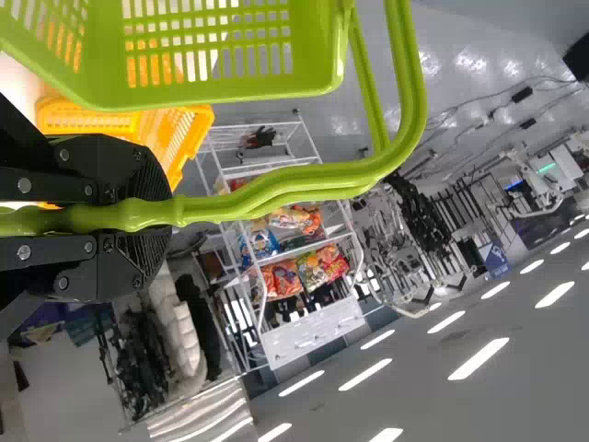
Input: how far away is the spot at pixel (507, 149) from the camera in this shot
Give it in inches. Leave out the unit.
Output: 255.6
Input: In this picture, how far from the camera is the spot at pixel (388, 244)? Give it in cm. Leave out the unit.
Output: 379.4
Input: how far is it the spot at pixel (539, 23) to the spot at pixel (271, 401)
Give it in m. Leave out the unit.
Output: 7.654
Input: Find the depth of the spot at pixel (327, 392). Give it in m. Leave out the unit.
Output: 6.477
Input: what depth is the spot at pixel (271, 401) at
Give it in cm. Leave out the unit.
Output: 762.8
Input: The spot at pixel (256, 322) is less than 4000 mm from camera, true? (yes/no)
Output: yes
